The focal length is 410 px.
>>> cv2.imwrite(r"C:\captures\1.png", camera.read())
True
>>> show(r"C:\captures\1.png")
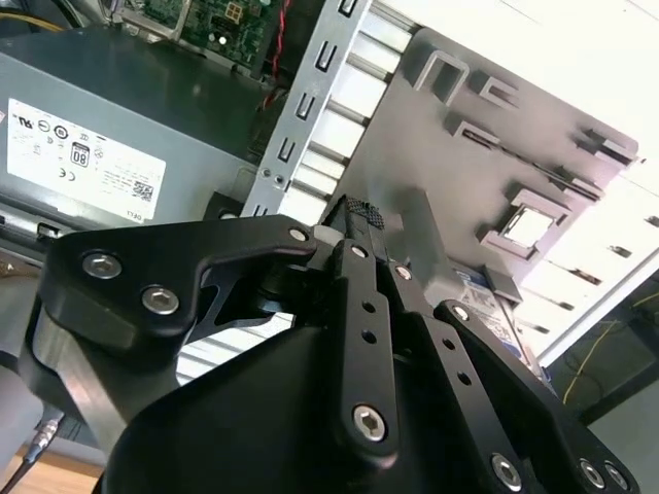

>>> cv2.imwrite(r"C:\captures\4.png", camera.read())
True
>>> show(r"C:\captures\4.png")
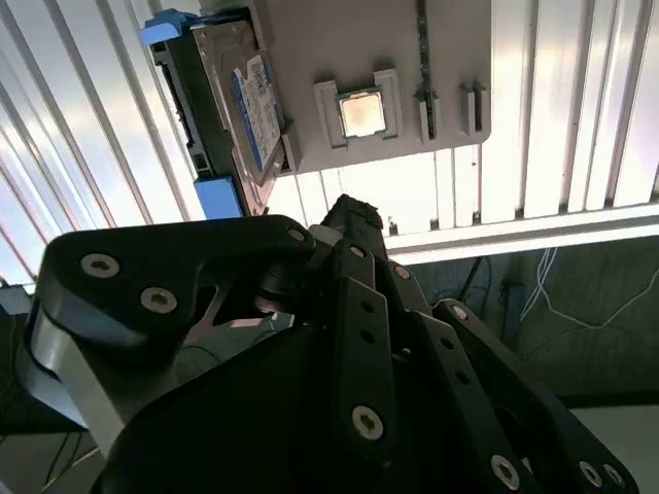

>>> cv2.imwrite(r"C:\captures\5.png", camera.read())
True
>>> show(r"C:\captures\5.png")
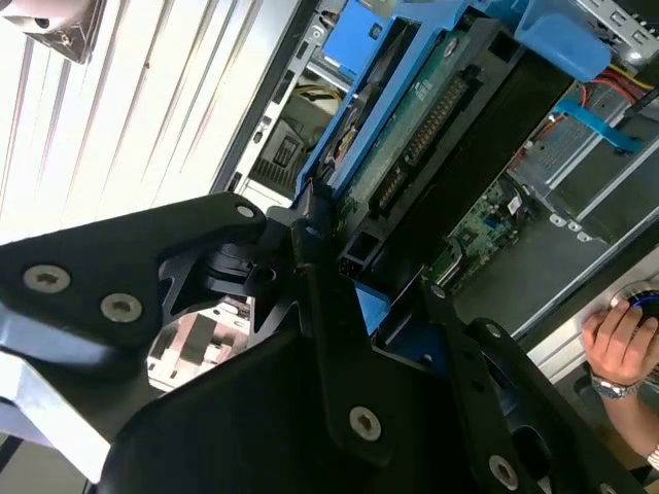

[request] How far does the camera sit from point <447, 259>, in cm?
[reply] About 48.8 centimetres
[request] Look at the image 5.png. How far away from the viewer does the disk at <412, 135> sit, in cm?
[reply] About 11.3 centimetres
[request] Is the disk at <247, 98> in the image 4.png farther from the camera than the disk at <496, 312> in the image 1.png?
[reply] No
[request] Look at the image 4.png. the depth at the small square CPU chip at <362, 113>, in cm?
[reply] About 32.4 centimetres
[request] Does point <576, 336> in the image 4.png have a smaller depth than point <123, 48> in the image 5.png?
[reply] No
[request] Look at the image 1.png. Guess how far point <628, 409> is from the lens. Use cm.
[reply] About 168.2 centimetres
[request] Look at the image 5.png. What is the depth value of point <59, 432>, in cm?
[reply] About 6.6 centimetres
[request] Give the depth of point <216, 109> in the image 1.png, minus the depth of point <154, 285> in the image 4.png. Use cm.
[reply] 16.4 centimetres
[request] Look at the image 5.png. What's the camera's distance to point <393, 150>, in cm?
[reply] About 11.8 centimetres
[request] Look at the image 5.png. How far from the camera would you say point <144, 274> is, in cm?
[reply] About 7.8 centimetres
